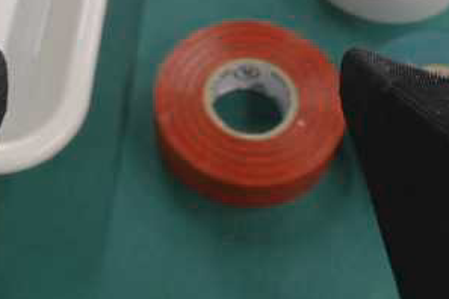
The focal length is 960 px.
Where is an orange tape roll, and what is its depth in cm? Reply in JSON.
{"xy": [232, 166], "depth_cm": 34.9}
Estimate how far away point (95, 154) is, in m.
0.37
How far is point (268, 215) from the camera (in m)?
0.36
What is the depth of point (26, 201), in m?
0.36
